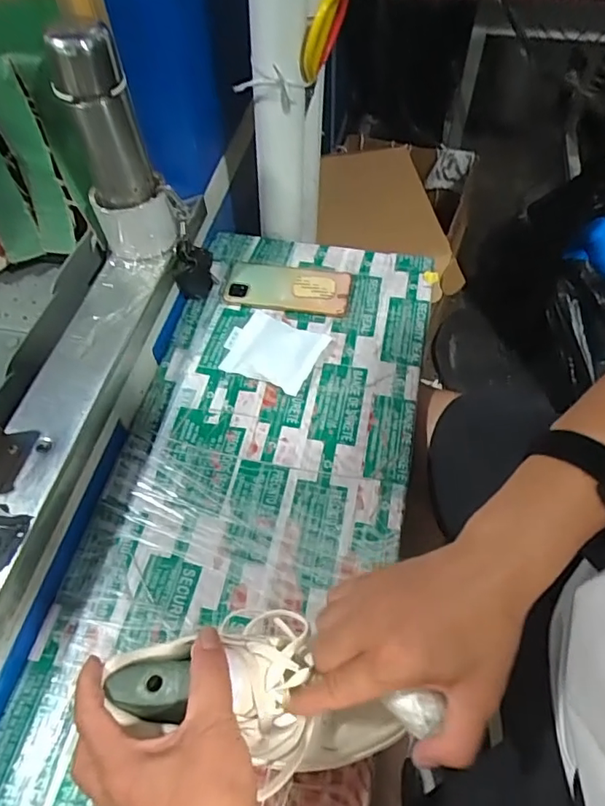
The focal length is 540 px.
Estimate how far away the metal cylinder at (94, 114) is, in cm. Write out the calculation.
Edges: (68, 21), (128, 208)
Actual size ≈ 20.6 cm
Size in pixels = √((128 - 68)² + (208 - 21)²) = 196 px
Distance = focal length · actual size / size in pixels = 540 · 20.6 / 196 = 56.8 cm
